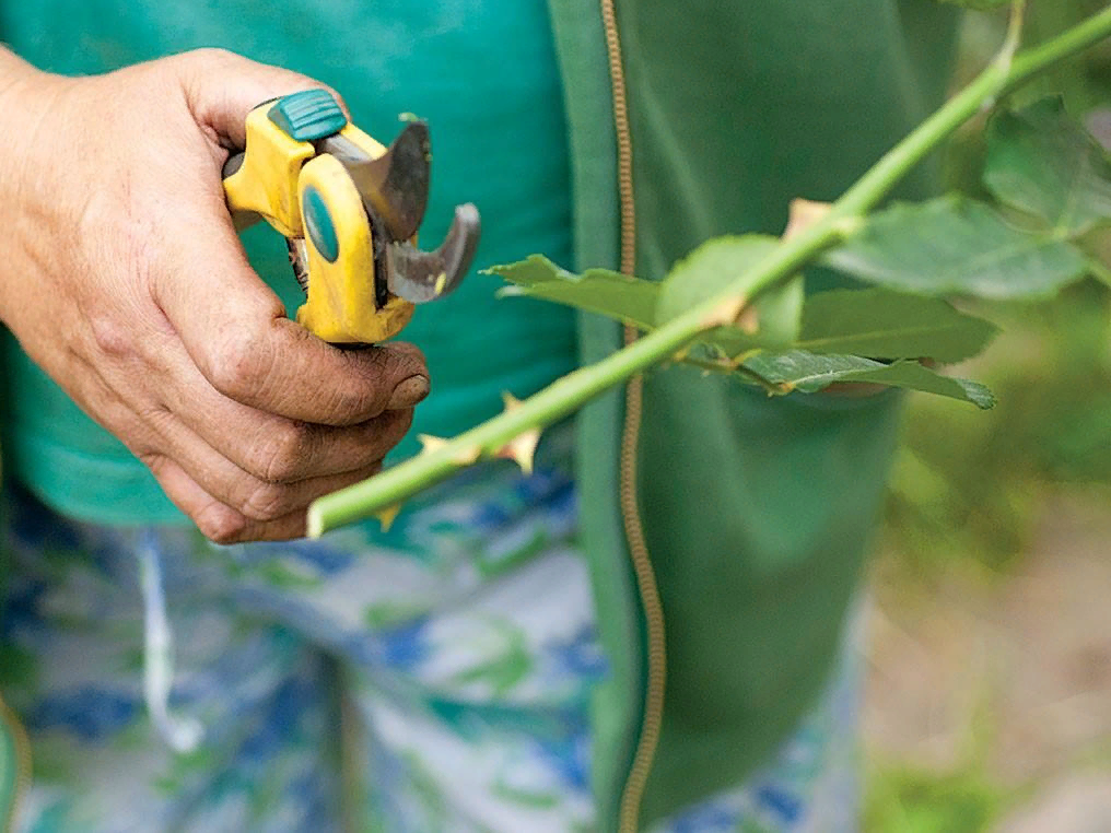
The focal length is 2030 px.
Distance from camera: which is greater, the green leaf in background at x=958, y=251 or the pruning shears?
The pruning shears.
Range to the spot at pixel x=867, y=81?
77.5cm.
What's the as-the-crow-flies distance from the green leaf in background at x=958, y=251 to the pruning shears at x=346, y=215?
19.4cm.
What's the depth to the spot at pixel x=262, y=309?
61.1cm.
